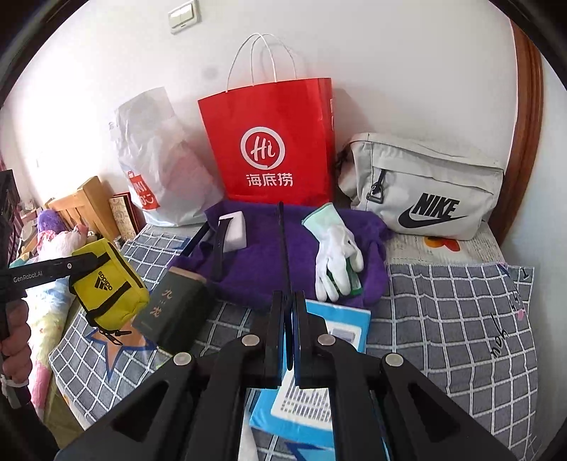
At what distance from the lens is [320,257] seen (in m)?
0.338

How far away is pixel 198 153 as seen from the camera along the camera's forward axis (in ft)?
1.671

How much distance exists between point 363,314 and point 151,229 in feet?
1.751

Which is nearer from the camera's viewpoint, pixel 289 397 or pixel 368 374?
pixel 368 374

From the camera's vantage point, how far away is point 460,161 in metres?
0.276

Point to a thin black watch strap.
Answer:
(283, 248)

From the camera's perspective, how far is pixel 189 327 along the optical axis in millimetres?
263

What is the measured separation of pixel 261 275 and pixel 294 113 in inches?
10.62

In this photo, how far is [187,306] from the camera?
26.2 cm

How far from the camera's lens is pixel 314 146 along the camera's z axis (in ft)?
1.121

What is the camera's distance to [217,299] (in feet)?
1.049

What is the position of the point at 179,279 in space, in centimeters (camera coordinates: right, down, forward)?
(-15.9, 5.6, 28.8)

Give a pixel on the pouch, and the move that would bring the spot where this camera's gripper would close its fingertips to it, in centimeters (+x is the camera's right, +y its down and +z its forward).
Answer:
(110,284), offset (-18.7, 0.8, 3.9)

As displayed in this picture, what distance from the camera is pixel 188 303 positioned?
10.39 inches

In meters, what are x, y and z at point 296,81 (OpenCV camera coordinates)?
(0.013, -0.248, 0.271)

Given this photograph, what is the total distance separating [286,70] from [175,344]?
51.9cm

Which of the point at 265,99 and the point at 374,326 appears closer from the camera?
the point at 374,326

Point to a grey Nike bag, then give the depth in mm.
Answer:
(425,192), 315 mm

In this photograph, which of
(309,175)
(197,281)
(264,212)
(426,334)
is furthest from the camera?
(264,212)

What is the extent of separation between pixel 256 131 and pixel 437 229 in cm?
37.7

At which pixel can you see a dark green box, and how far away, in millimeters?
(173, 309), 251 millimeters
